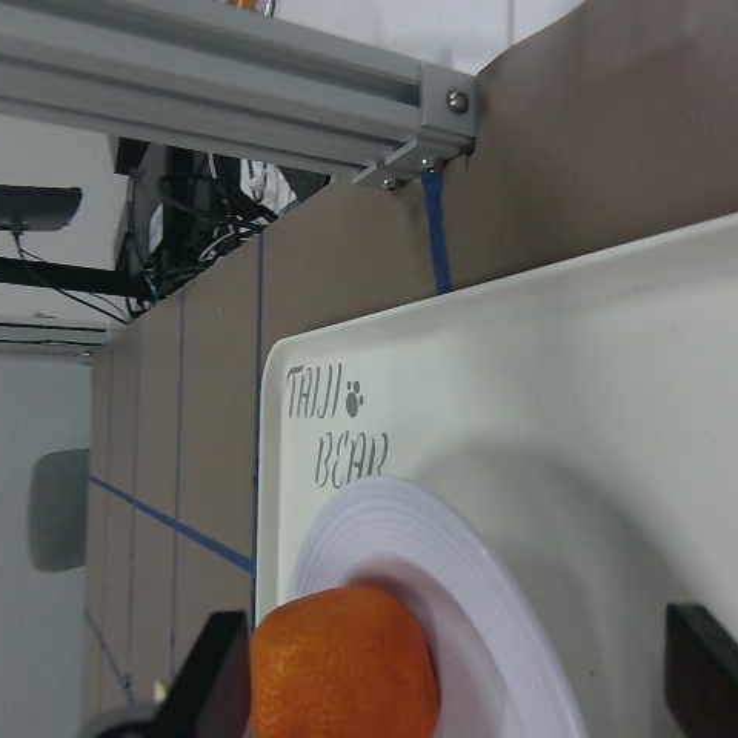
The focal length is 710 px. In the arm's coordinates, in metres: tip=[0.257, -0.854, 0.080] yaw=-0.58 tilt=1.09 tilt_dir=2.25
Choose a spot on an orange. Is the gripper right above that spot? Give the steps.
Orange: pixel (340, 660)
Spot straight below the gripper: (676, 604)
Error right in the image ≈ -0.101 m
Error up in the image ≈ -0.025 m
Image right, in the arm's axes = (cos(yaw), sin(yaw)) = (cos(-0.58), sin(-0.58)) = (0.836, -0.548)
Image up, in the arm's axes = (-sin(yaw), cos(yaw)) = (0.548, 0.836)
Move = error right × image right + error up × image up = -0.101 × (0.836, -0.548) + (-0.025) × (0.548, 0.836) = (-0.098, 0.034) m
Goal = tip + move = (0.257, -0.854) + (-0.098, 0.034) = (0.159, -0.820) m
Distance to move = √((-0.098)² + 0.034²) = 0.104 m
Lined up (within 0.02 m)? 0.104 ≥ 0.02, so no
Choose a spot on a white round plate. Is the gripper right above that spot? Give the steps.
White round plate: pixel (385, 534)
Spot straight below the gripper: (676, 604)
Error right in the image ≈ -0.106 m
Error up in the image ≈ 0.017 m
Image right, in the arm's axes = (cos(yaw), sin(yaw)) = (cos(-0.58), sin(-0.58)) = (0.836, -0.548)
Image up, in the arm's axes = (-sin(yaw), cos(yaw)) = (0.548, 0.836)
Move = error right × image right + error up × image up = -0.106 × (0.836, -0.548) + 0.017 × (0.548, 0.836) = (-0.079, 0.072) m
Goal = tip + move = (0.257, -0.854) + (-0.079, 0.072) = (0.178, -0.782) m
Distance to move = √((-0.079)² + 0.072²) = 0.107 m
Lined up (within 0.02 m)? 0.107 ≥ 0.02, so no
